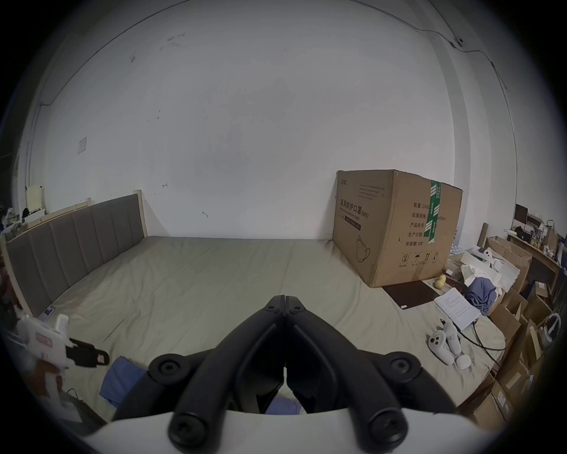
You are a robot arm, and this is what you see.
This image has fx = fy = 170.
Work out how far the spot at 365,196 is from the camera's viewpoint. Around 72.8 cm.
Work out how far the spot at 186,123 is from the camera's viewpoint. Around 91.4 cm.
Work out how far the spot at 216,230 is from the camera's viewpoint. Around 115.9 cm.
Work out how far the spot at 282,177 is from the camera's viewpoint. Around 108.1 cm.
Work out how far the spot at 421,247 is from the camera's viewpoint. Around 58.8 cm.
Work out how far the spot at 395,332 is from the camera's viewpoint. Around 38.7 cm.
